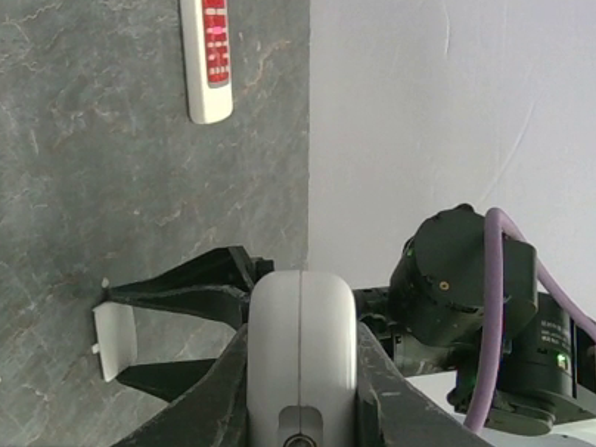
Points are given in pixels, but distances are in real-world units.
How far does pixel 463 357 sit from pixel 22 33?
0.29m

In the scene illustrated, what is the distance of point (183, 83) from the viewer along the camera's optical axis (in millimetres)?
479

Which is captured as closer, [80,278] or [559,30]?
[80,278]

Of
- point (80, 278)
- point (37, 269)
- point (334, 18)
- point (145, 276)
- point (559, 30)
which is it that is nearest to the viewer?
point (37, 269)

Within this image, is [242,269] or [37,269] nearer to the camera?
[37,269]

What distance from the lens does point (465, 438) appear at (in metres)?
0.08

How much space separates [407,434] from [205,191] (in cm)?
45.6

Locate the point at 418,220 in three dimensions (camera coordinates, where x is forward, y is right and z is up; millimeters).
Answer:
(858, 163, 3)

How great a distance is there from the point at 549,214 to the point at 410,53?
27.3 centimetres

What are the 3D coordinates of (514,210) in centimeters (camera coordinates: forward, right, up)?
(81.9, 28.1, 1.7)

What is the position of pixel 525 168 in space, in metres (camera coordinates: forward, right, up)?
(0.808, 0.291, 0.069)

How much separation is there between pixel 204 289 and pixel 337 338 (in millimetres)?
255

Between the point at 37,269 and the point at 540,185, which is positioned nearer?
the point at 37,269

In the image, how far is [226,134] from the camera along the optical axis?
1.841ft

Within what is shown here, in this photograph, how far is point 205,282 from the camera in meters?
0.37

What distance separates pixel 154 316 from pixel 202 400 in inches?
14.42

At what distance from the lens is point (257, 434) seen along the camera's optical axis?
95 mm

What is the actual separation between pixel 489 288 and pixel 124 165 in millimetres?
235

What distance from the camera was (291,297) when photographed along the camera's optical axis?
0.10 meters

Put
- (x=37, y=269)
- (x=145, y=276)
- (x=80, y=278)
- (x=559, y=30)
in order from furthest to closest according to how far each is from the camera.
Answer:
(x=559, y=30)
(x=145, y=276)
(x=80, y=278)
(x=37, y=269)

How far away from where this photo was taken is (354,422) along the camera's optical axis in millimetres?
94

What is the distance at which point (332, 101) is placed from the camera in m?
0.86

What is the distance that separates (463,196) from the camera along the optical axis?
835 mm
